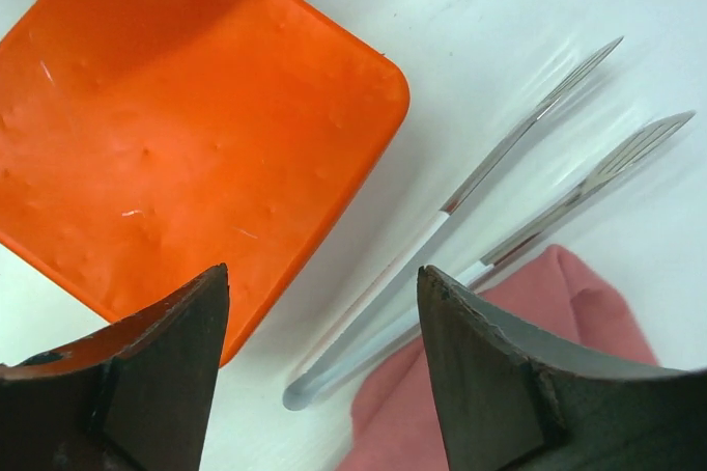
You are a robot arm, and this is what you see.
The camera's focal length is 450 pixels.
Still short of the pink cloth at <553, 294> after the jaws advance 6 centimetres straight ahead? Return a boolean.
False
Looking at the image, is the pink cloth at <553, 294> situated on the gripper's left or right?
To bring the tool in line with the pink cloth at <553, 294>, nudge it right.
